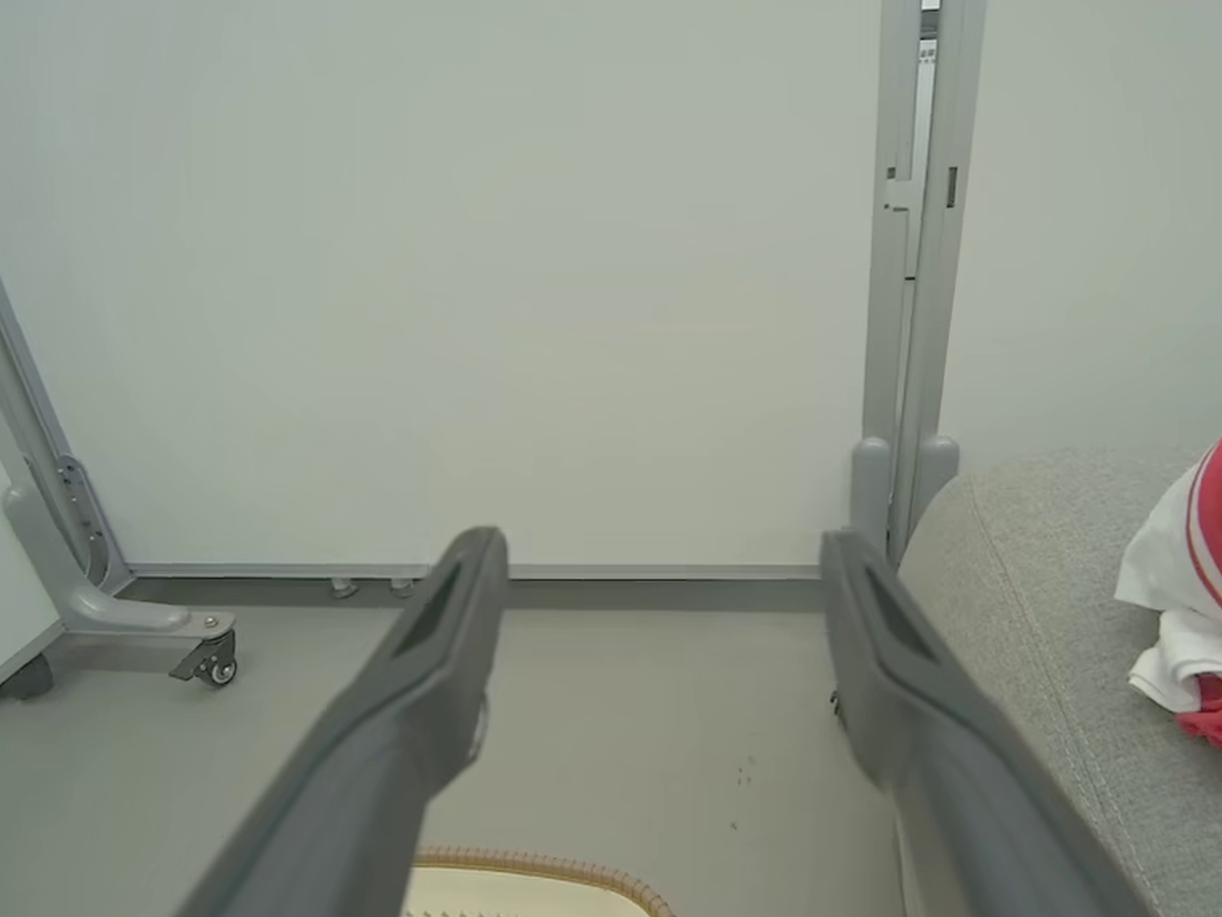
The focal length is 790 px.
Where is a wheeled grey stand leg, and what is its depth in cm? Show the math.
Position in the image: (95, 613)
Edge pixels: (21, 542), (234, 677)
Span in the image = sqrt((234 - 21)^2 + (677 - 542)^2) = 252 px
Physical span ≈ 28.1 cm
Distance = focal length * physical span / span in the image = 790 * 28.1 / 252 = 88.1 cm
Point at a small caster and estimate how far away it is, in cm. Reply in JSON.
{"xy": [209, 662], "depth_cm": 90.2}
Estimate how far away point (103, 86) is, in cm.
76.7
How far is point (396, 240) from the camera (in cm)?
80.3
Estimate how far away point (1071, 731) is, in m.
0.332
